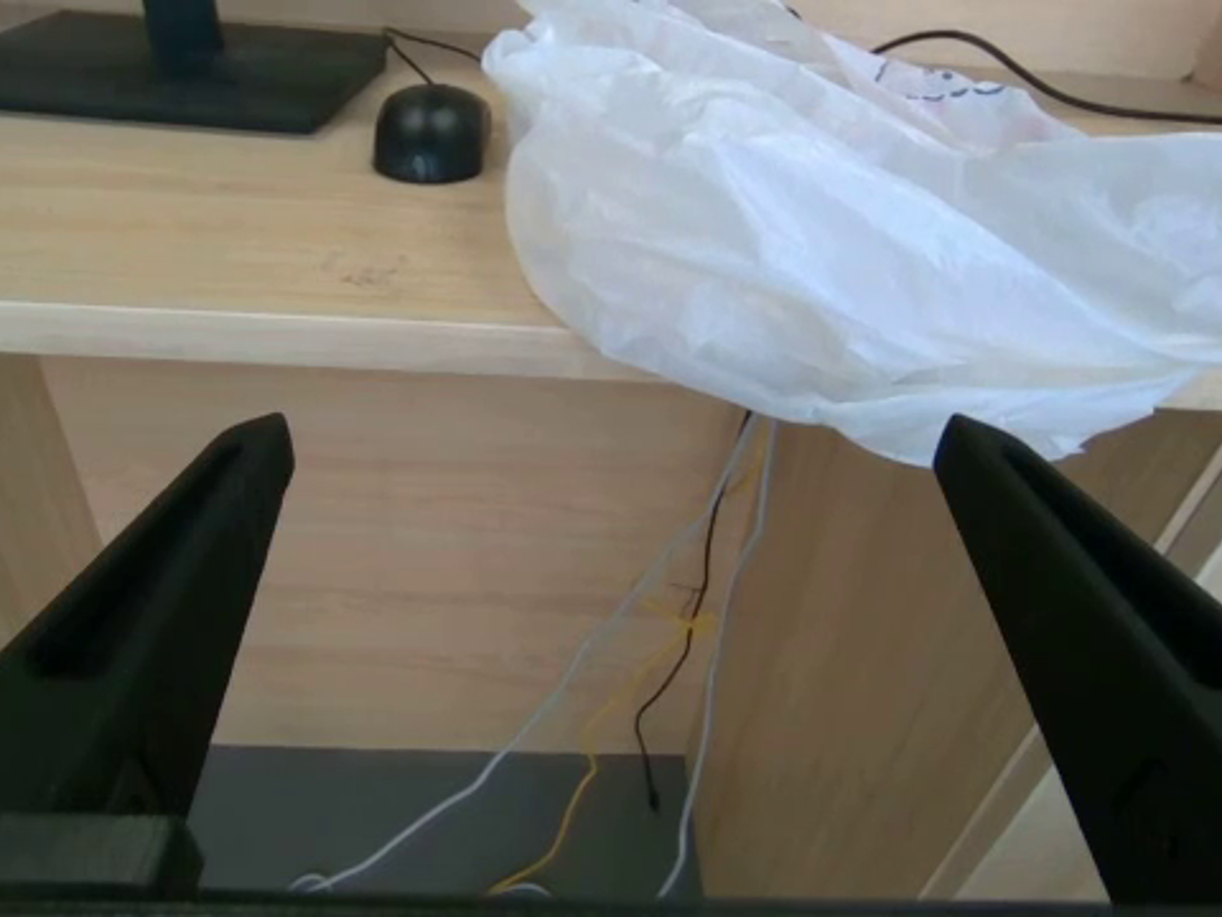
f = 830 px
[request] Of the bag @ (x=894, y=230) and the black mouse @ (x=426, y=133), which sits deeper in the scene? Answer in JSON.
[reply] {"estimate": "black mouse"}
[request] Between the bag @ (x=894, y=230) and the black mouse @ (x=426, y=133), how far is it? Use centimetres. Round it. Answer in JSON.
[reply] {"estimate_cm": 23}
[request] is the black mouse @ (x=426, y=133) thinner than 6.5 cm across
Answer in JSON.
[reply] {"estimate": true}
